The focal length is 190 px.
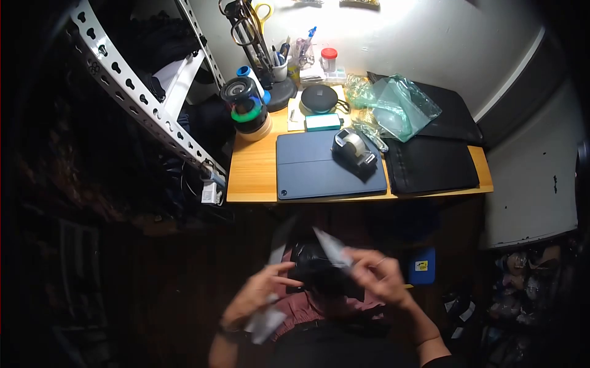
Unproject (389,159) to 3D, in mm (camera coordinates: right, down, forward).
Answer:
(205, -62, 408)

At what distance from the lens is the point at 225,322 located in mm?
241

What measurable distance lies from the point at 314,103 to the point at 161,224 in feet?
3.126

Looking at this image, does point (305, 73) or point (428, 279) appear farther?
point (428, 279)

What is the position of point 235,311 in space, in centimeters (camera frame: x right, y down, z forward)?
(-10.9, 20.6, 24.3)

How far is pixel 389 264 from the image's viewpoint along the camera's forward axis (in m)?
0.252

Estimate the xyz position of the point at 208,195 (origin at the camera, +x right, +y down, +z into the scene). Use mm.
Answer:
(-222, 22, 410)

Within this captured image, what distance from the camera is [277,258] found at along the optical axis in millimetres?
482

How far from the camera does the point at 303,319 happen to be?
36.6cm

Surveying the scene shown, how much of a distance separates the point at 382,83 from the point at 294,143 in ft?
1.070

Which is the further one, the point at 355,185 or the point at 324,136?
the point at 324,136

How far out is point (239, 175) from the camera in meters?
0.428

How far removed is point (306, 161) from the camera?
419mm

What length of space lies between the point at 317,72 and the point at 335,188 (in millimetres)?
328

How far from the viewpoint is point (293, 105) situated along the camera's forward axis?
0.478m

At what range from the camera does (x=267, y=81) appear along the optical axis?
1.446ft

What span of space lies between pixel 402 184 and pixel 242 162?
1.247 ft

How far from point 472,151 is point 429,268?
16.88 inches

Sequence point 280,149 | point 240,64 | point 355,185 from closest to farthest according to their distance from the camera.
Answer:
point 355,185 < point 280,149 < point 240,64

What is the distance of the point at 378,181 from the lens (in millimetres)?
391

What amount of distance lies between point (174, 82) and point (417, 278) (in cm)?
90.2

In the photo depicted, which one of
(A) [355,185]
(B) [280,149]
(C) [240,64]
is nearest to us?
(A) [355,185]
